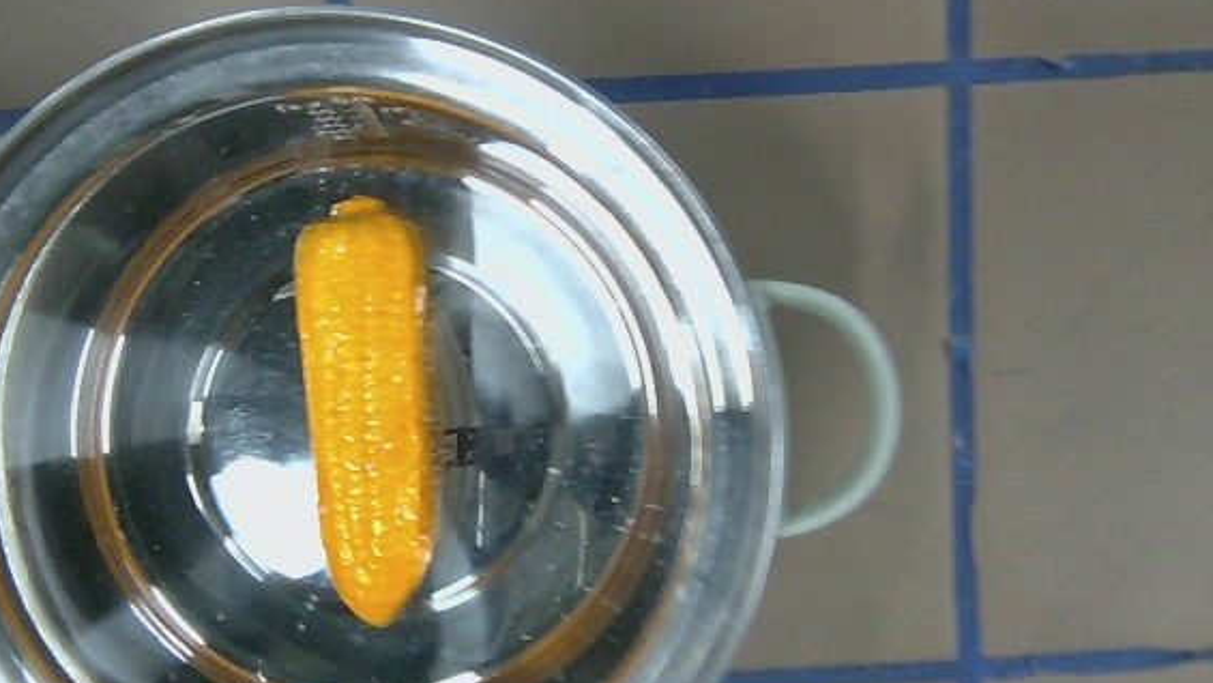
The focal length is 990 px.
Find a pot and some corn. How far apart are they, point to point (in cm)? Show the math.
Pot: pixel (93, 475), depth: about 32.2 cm
Corn: pixel (361, 258), depth: about 29.8 cm
Offset across the image: about 11.4 cm
Depth offset = 32.2 - 29.8 = 2.4 cm
Straight-line distance = sqrt(offset across the image^2 + depth offset^2) = sqrt(11.4^2 + 2.4^2) = 11.6 cm
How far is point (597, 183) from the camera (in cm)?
26.9
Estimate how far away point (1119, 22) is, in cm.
38.5
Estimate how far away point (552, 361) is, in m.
0.355
